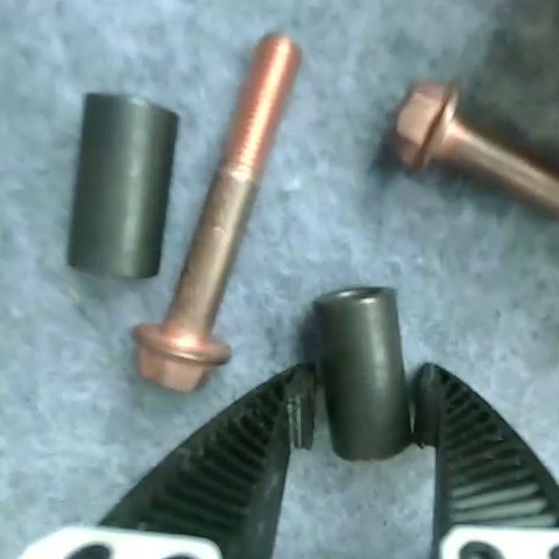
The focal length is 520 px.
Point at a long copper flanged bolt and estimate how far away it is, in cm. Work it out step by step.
Location: (177, 352)
Endpoints: (163, 386), (282, 111)
Span in pixels = sqrt((282 - 163)^2 + (386 - 111)^2) = 300 px
Real span: about 6.1 cm
Depth = focal length * real span / span in pixels = 520 * 6.1 / 300 = 10.6 cm
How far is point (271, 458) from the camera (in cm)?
9.5
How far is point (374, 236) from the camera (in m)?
0.12
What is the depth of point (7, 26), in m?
0.11
